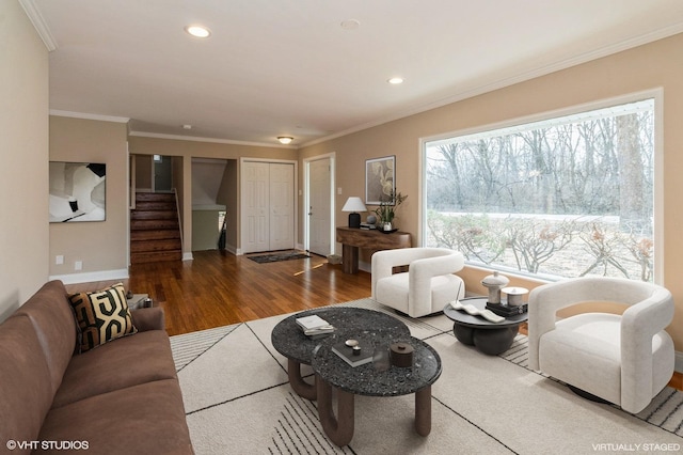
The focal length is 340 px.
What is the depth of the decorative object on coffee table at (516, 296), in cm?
277.1
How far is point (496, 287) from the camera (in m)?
2.874
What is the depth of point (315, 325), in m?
2.340
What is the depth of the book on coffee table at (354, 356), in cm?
191.0
